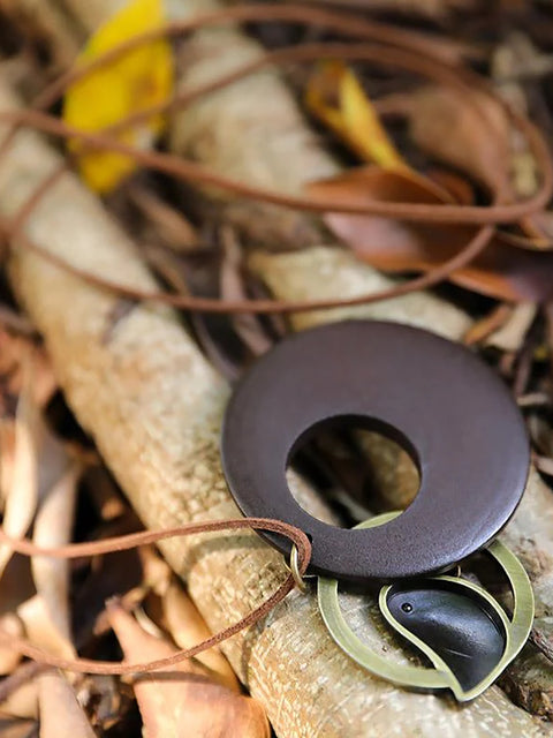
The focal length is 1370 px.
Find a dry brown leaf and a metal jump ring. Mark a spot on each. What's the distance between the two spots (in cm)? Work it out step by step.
Dry brown leaf: at (52, 537), depth ≈ 26.5 cm
Metal jump ring: at (296, 570), depth ≈ 23.0 cm
Offset in the image plane ≈ 4.7 cm
Depth offset = 26.5 - 23.0 = 3.5 cm
Total distance = √(offset in the image plane² + depth offset²) = √(4.7² + 3.5²) = 5.9 cm
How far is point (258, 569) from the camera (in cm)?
24.2
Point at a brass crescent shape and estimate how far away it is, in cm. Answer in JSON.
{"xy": [440, 667], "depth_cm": 22.3}
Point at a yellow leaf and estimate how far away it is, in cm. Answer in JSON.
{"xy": [350, 114], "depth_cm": 31.9}
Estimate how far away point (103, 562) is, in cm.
26.7
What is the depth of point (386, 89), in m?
0.350
